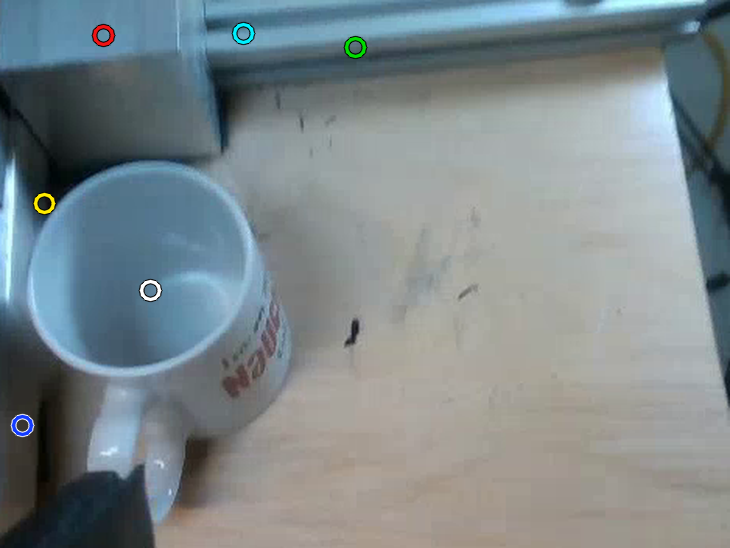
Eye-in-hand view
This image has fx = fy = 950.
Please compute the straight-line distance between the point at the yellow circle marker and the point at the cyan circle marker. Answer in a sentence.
It comes to 0.121 m.
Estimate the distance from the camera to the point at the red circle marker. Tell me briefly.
Estimated at 0.406 m.
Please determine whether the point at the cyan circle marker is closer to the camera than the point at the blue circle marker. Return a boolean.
false
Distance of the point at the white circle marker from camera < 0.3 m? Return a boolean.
false
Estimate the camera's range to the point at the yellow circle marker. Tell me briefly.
Somewhere near 0.441 m.
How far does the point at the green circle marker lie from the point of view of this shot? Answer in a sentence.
I'd estimate 0.462 m.
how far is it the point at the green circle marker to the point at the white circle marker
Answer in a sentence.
It comes to 0.151 m.
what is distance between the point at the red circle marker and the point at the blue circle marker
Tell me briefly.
roughly 0.163 m
